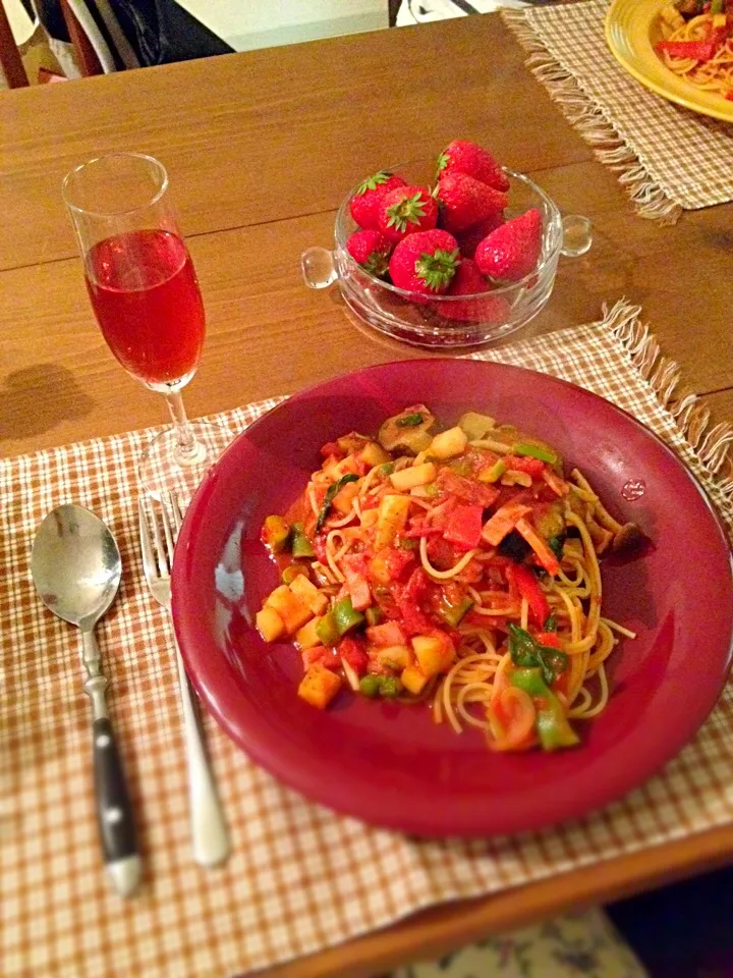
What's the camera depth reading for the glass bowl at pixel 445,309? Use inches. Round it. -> 27 inches
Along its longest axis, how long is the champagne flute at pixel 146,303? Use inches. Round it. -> 7 inches
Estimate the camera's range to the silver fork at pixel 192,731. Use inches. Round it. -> 20 inches
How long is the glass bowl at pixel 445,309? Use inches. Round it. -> 7 inches
